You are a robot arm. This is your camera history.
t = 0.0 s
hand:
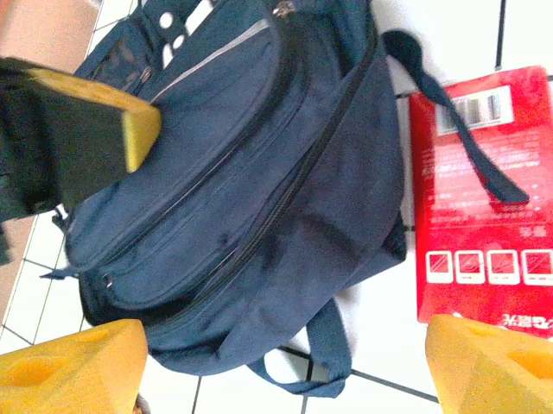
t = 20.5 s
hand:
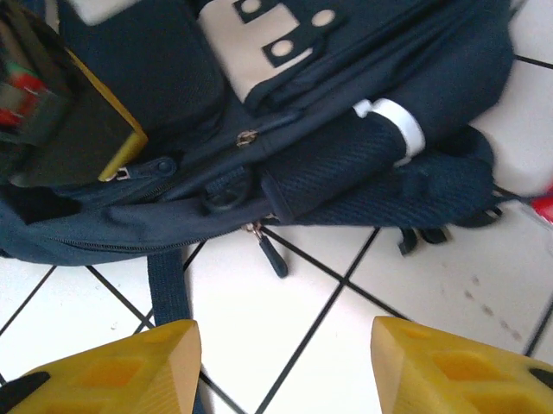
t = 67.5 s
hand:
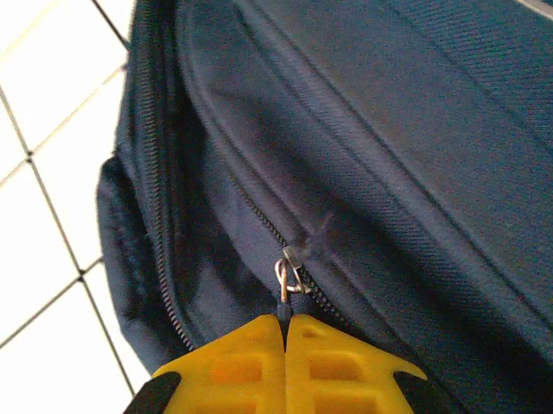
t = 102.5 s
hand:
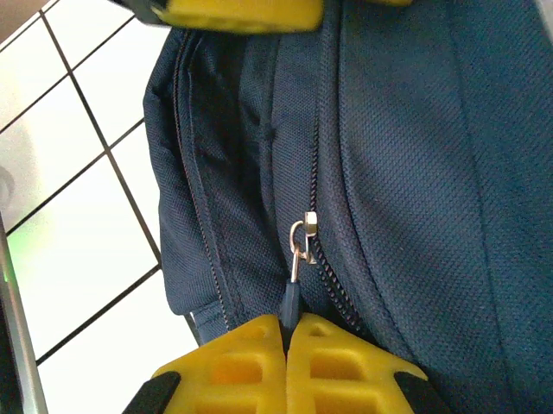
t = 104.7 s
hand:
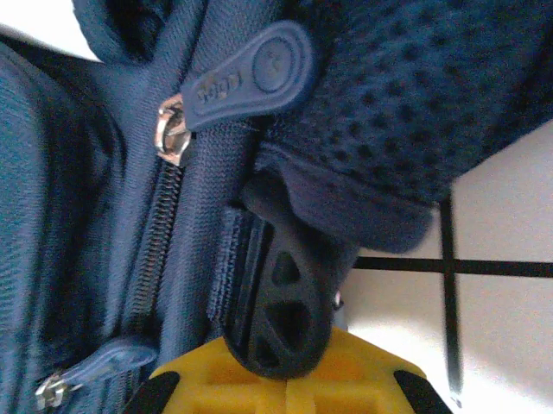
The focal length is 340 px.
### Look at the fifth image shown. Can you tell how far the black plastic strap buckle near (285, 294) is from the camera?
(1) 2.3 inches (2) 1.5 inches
(1) 2.3 inches

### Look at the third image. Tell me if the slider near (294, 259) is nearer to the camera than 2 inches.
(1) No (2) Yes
(1) No

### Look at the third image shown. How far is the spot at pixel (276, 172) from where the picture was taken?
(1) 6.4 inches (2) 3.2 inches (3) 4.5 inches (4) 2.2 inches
(3) 4.5 inches

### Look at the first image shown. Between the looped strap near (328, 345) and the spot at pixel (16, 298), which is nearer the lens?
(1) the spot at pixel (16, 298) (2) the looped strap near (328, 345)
(2) the looped strap near (328, 345)

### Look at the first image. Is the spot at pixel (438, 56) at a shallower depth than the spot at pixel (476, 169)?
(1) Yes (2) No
(2) No

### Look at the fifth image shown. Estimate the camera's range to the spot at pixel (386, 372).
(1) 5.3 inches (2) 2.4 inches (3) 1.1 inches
(2) 2.4 inches

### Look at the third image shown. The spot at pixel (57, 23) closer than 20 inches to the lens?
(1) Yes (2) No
(1) Yes

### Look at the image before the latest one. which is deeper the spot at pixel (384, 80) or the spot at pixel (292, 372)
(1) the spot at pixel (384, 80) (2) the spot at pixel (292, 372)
(1) the spot at pixel (384, 80)

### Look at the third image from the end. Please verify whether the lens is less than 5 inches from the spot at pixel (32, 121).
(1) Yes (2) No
(2) No

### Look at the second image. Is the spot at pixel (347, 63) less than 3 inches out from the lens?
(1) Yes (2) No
(2) No

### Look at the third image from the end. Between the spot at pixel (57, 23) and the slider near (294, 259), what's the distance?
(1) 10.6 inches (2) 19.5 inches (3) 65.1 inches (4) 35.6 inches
(1) 10.6 inches

